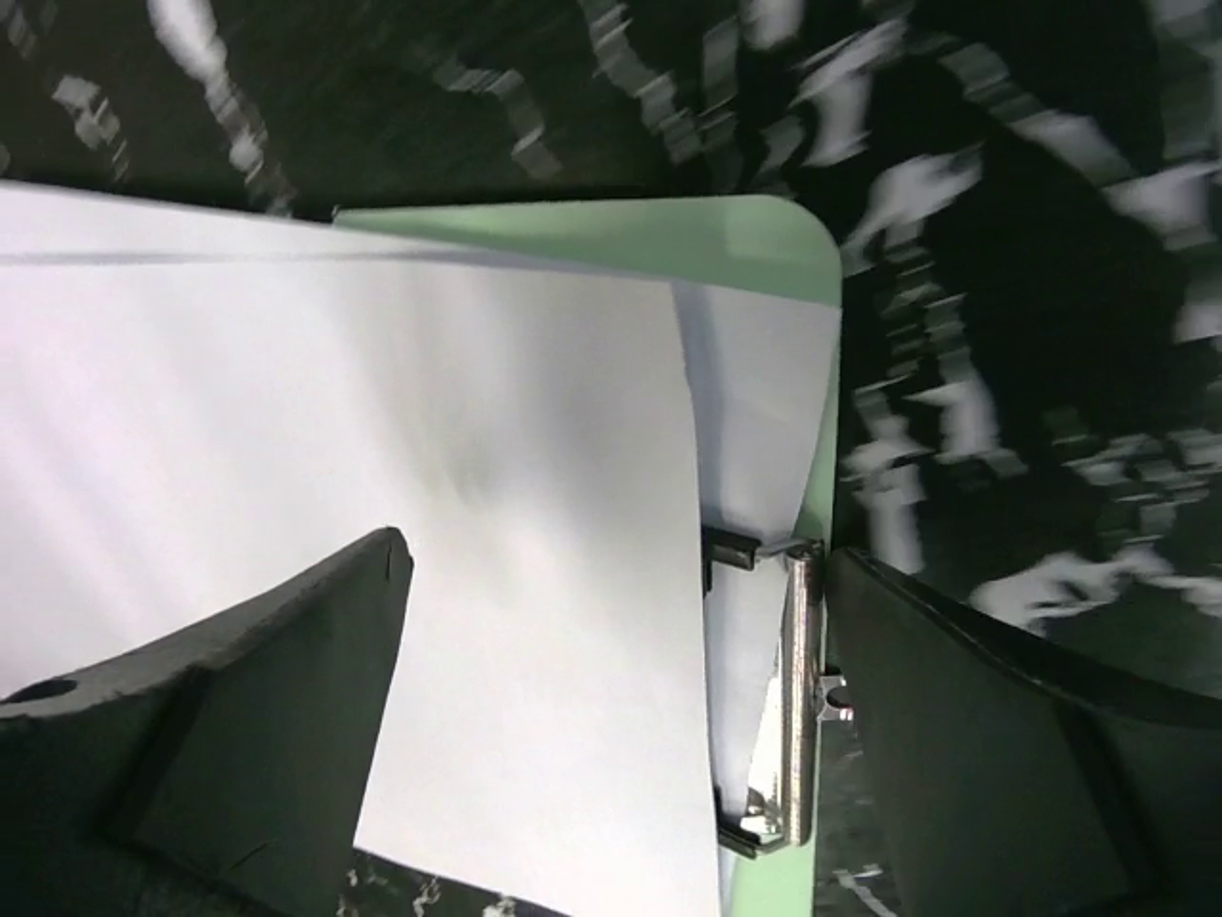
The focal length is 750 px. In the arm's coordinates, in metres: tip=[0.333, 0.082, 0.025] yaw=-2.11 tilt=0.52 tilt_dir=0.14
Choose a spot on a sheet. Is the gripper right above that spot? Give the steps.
Sheet: at (214, 421)
Going straight down, the gripper lands at: (629, 533)
Gap right in the picture ≈ -0.109 m
Gap up in the picture ≈ 0.011 m
Picture right, in the arm's axes = (cos(yaw), sin(yaw)) = (cos(-2.11), sin(-2.11)) = (-0.513, -0.858)
Picture up, in the arm's axes = (-sin(yaw), cos(yaw)) = (0.858, -0.513)
Move = gap right × picture right + gap up × picture up = -0.109 × (-0.513, -0.858) + 0.011 × (0.858, -0.513) = (0.065, 0.088) m
New position = tip + move = (0.333, 0.082) + (0.065, 0.088) = (0.398, 0.170) m
Distance to move = √(0.065² + 0.088²) = 0.109 m
Lined up (within 0.02 m)? 0.109 ≥ 0.02, so no
